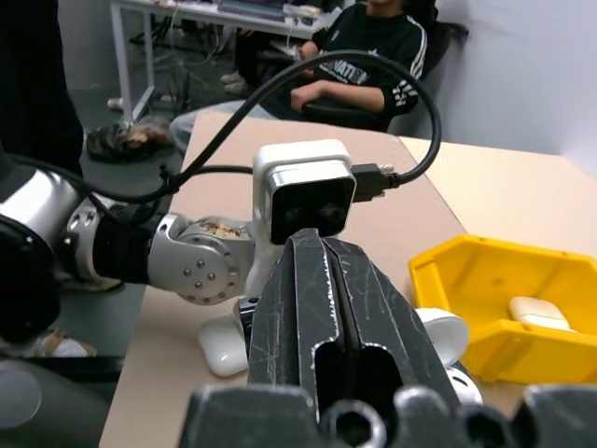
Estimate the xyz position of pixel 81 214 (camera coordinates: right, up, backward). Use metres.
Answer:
(-0.145, 0.005, -0.251)

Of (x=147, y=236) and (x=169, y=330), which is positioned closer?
(x=147, y=236)

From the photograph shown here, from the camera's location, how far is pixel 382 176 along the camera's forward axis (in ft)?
0.660

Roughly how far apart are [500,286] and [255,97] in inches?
12.64

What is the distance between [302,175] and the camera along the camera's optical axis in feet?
0.558

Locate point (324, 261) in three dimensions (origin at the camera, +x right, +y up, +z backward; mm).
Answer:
(6, -8, -73)

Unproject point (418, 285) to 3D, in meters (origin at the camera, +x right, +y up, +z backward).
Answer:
(0.121, -0.061, -0.352)

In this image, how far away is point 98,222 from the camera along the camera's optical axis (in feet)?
0.811

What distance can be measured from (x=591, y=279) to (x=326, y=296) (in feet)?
1.315

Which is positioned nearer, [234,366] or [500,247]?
[234,366]

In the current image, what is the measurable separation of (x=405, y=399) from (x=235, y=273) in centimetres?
20.9

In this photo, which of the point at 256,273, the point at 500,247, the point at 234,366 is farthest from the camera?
the point at 500,247

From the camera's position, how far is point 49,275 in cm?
24.8

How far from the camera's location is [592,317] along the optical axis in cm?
33.9

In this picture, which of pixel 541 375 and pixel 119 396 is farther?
pixel 541 375

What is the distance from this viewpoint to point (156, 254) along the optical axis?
0.805 ft

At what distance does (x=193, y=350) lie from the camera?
0.294 m

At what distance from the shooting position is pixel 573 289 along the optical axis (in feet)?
1.189

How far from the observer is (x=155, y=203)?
0.842ft

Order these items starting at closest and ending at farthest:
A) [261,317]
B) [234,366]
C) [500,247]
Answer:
[261,317], [234,366], [500,247]

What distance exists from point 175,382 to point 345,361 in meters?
0.252

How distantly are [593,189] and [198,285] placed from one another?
78.3 centimetres

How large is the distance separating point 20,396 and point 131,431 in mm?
204
